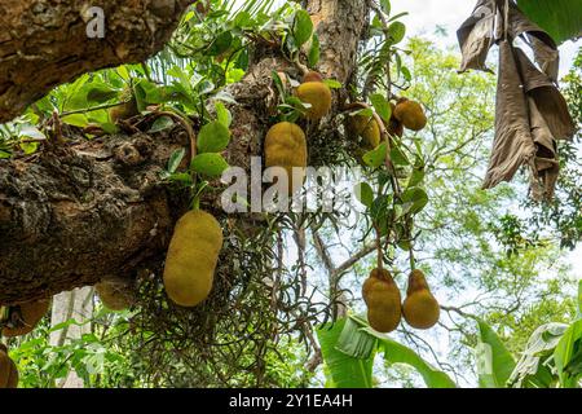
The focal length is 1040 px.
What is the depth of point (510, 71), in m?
5.08
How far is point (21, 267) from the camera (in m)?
3.42
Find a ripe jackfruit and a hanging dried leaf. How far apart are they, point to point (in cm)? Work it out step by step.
Ripe jackfruit: pixel (193, 258), depth ≈ 366.2 cm
Hanging dried leaf: pixel (510, 123), depth ≈ 489.8 cm
Offset across the image ≈ 149.5 cm
Depth offset = 489.8 - 366.2 = 123.6 cm
Distance = √(offset across the image² + depth offset²) = √(149.5² + 123.6²) = 194.0 cm
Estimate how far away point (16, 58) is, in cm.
307.7
